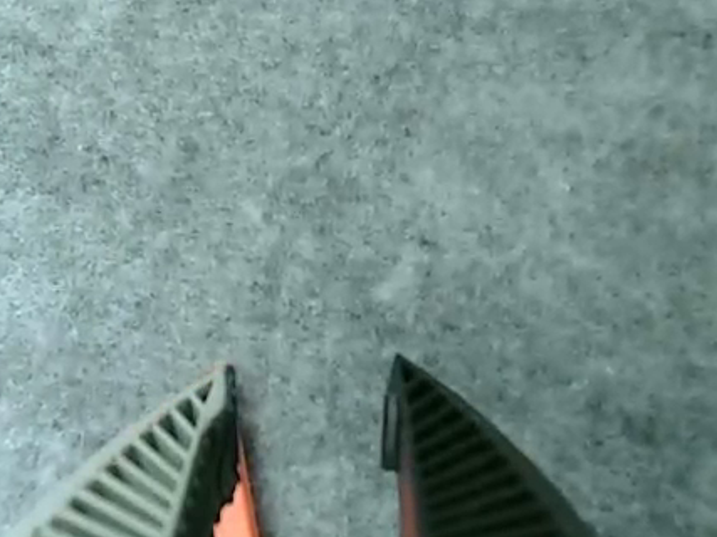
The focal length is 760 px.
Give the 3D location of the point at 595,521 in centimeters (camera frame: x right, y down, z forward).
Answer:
(5.1, 5.5, 16.6)

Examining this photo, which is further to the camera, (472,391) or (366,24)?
(366,24)

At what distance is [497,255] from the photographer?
0.593 ft

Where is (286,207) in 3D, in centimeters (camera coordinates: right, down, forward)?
(-1.8, -1.5, 18.6)

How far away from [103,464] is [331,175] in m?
0.104

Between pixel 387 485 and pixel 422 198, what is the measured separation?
0.224ft

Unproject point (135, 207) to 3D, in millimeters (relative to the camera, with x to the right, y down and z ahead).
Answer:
(-56, -15, 188)

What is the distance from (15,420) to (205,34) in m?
0.108

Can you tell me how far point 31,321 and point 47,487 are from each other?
0.040 metres

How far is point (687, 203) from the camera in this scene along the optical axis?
0.181 meters

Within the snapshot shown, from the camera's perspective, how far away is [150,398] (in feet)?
0.580

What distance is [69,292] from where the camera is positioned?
0.184 m

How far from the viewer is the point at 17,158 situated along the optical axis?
19.2 cm

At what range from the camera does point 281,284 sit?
182mm

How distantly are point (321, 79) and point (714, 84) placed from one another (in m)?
0.094

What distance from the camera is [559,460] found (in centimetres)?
16.9

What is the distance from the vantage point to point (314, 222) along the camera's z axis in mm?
185

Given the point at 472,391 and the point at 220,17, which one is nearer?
the point at 472,391

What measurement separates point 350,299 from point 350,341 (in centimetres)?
1.0

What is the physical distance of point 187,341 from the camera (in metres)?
0.180
